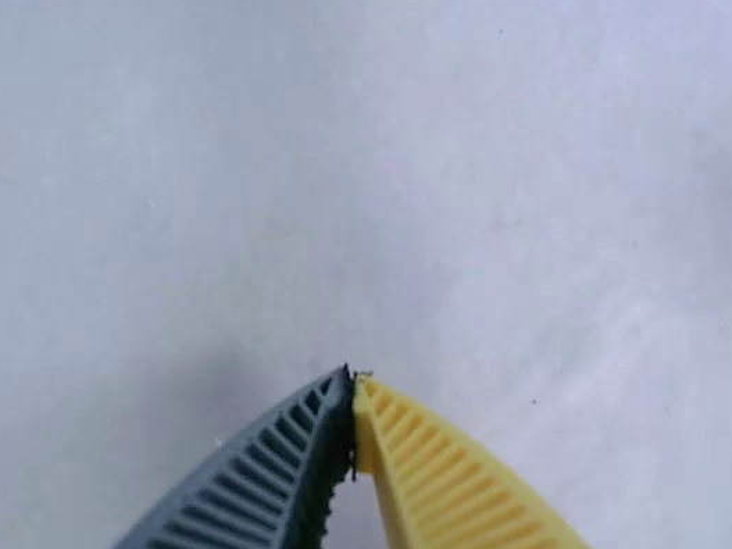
Q: Depth reading at the spot at (592, 200)?
a: 7.3 centimeters b: 16.1 centimeters c: 10.9 centimeters d: 23.8 centimeters
A: b
Q: For this image, determine the depth of the spot at (686, 75).
a: 7.9 centimeters b: 16.6 centimeters c: 34.8 centimeters d: 3.8 centimeters
A: b
Q: What depth would a depth sensor at the camera report for the spot at (14, 477)?
a: 32.8 centimeters b: 134.3 centimeters c: 16.2 centimeters d: 66.4 centimeters
A: c
Q: Camera distance of the spot at (272, 213)?
a: 36.1 centimeters b: 8.1 centimeters c: 17.1 centimeters d: 76.4 centimeters
A: c
Q: What's the camera's distance to the spot at (547, 171)?
a: 16.4 centimeters b: 25.5 centimeters
A: a
